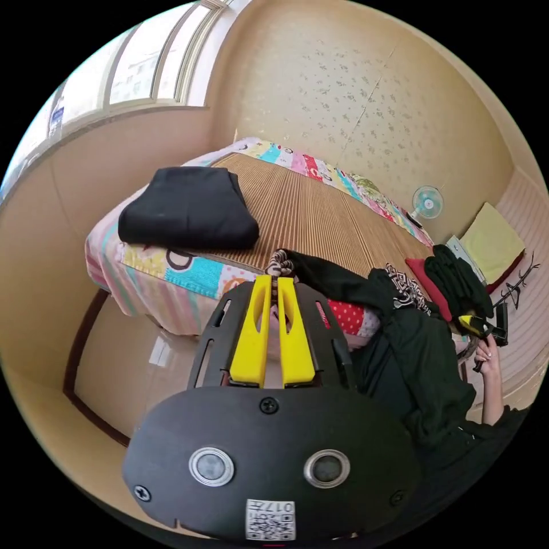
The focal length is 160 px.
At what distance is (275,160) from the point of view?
3.402 feet

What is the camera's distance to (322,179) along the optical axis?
3.536 ft

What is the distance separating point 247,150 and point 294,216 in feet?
3.095

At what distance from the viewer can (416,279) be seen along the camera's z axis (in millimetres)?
678

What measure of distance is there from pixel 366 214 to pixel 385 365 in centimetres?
96.5

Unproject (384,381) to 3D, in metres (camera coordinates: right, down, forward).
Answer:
(0.278, 0.263, 0.317)

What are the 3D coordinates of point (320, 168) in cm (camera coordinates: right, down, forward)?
(42.0, -107.1, 132.0)

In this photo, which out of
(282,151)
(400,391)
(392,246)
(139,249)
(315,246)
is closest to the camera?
(400,391)

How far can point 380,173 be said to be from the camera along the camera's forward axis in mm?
1497

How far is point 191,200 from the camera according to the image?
1.292ft

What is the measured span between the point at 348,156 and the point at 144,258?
2.126 m

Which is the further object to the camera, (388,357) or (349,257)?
(349,257)

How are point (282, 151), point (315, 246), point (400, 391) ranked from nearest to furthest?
1. point (400, 391)
2. point (315, 246)
3. point (282, 151)

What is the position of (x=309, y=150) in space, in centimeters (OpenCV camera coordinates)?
(36.8, -148.4, 149.2)

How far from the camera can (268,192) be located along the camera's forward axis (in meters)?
0.675

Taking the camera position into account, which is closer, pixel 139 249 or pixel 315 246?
pixel 139 249

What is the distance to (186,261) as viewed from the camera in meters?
0.364

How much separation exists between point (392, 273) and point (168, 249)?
0.760 meters

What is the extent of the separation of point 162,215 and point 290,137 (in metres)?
1.843

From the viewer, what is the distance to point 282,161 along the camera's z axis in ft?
3.542

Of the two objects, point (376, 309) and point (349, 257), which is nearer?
point (376, 309)

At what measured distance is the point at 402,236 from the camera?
3.323ft

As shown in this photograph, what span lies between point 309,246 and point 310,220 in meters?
0.171
